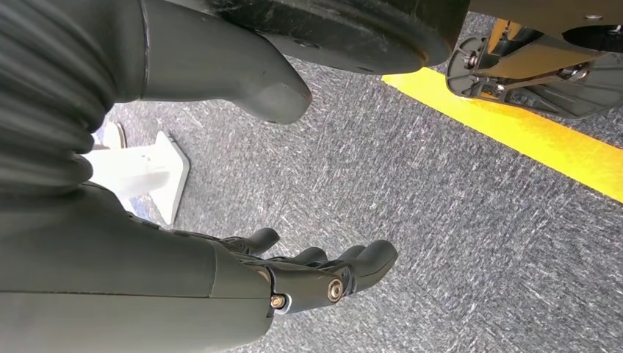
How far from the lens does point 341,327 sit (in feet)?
1.713

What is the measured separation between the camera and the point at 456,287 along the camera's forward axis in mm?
421

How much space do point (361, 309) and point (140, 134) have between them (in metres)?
0.710

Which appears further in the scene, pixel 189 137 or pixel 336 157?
pixel 189 137

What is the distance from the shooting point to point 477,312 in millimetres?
406

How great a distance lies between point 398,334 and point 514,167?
27.6cm

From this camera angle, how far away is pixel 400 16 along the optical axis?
6.8 centimetres

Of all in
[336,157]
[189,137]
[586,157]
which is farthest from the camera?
[189,137]

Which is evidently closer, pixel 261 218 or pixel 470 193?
pixel 470 193

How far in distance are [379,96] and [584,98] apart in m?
0.238

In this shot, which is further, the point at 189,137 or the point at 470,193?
the point at 189,137

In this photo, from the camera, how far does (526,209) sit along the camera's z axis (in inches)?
14.73

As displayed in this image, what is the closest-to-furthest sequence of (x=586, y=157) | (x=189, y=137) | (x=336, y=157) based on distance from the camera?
(x=586, y=157), (x=336, y=157), (x=189, y=137)

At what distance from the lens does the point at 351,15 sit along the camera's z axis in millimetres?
69

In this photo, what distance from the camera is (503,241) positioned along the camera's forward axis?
0.388 metres

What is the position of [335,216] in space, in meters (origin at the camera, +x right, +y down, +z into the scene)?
(0.038, 0.066, 0.529)

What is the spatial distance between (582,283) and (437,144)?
0.216 meters

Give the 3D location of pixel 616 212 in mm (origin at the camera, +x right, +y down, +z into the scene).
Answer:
(305, 37, 326)

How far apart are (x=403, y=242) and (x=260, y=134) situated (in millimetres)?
315

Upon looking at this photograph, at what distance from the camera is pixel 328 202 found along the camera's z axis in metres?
0.535

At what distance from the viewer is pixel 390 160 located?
18.71 inches

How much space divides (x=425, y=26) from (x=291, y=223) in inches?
20.68

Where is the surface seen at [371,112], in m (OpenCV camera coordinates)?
(0.089, -0.094, 0.493)
